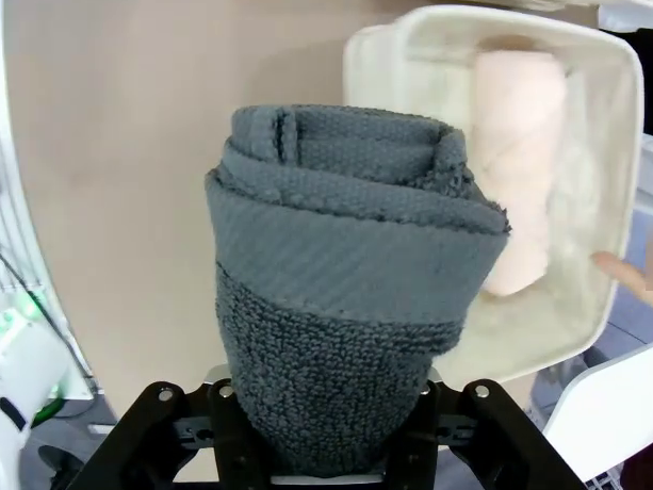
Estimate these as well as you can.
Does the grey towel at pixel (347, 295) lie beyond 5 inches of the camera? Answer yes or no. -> No.
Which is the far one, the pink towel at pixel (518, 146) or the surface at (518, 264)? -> surface at (518, 264)
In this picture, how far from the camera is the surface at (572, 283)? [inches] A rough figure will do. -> 14
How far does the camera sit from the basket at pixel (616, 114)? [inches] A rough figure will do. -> 10
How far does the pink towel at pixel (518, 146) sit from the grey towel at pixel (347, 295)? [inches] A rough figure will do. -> 10
